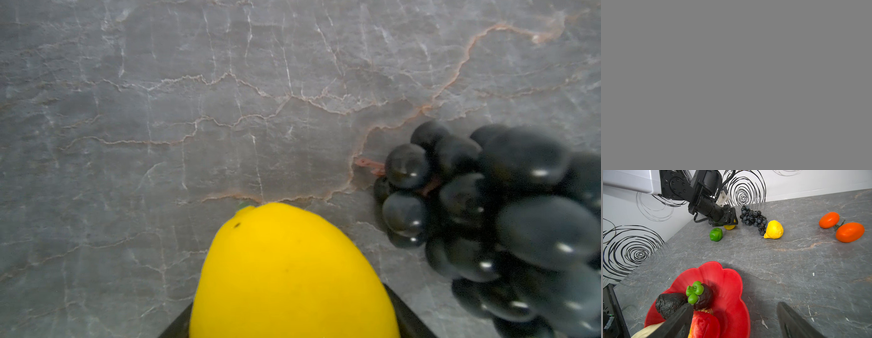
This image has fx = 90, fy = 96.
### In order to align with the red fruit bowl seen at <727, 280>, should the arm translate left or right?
Left

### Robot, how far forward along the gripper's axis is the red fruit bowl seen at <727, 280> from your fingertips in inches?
Around 4.8 inches

